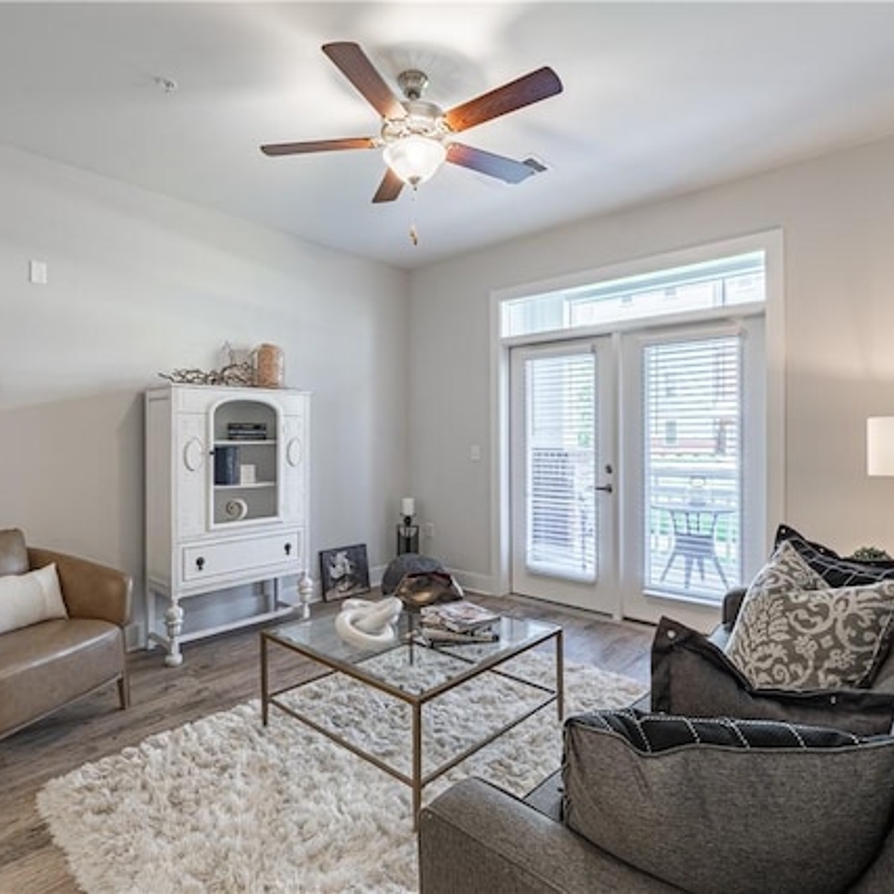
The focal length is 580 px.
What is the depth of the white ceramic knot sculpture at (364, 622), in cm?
232.4
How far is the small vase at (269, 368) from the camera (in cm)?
374.8
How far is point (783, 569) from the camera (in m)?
1.833
